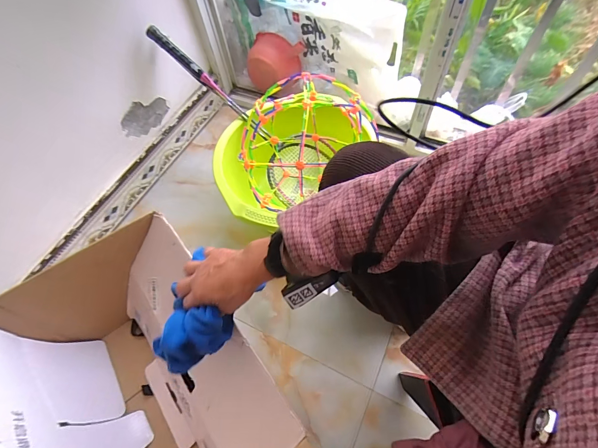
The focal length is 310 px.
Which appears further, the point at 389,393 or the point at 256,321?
the point at 256,321

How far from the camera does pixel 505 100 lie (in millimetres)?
853

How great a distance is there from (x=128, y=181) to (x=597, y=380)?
0.971 m

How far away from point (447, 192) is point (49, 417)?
69.3 cm

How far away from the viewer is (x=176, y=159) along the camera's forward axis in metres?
1.004

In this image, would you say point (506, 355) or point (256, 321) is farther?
point (256, 321)

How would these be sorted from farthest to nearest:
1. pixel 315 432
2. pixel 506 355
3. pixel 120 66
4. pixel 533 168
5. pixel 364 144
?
1. pixel 120 66
2. pixel 315 432
3. pixel 364 144
4. pixel 506 355
5. pixel 533 168

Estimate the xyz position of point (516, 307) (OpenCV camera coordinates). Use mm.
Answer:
(219, 83, 316)

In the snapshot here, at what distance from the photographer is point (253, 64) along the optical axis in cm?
99.5

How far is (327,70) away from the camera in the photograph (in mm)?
999

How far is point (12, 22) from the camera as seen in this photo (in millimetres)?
619

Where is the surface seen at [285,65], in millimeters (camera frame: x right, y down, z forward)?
(-46, -529, 1032)

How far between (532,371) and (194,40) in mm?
1160

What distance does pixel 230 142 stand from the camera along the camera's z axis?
30.28 inches

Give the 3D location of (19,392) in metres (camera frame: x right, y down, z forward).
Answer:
(-0.440, 0.264, 0.499)

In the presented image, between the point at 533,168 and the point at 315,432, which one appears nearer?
the point at 533,168

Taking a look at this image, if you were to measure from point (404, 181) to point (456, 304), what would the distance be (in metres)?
0.163

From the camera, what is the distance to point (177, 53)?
2.509ft

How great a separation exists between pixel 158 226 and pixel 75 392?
13.86 inches

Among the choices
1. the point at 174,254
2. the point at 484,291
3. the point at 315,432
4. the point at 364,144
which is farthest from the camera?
the point at 315,432

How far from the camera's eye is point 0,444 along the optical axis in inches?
16.47

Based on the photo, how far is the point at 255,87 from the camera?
44.54 inches

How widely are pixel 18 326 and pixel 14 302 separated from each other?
0.058m
